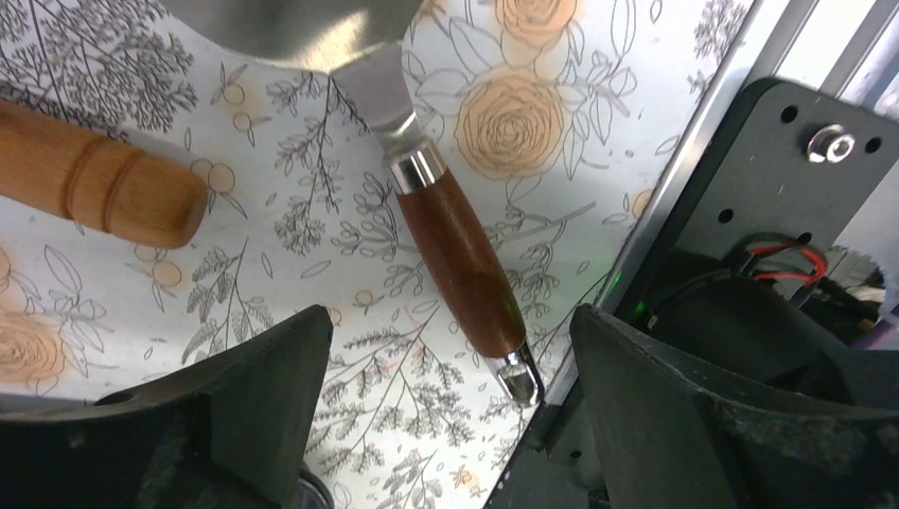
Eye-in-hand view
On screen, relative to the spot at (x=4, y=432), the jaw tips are higher.
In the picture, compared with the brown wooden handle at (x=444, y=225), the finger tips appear lower.
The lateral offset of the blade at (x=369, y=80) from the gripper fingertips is 2.7 centimeters to the left.
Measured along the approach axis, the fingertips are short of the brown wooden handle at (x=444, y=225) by 2.7 centimeters.
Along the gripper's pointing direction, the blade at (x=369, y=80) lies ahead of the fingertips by 6.0 centimeters.
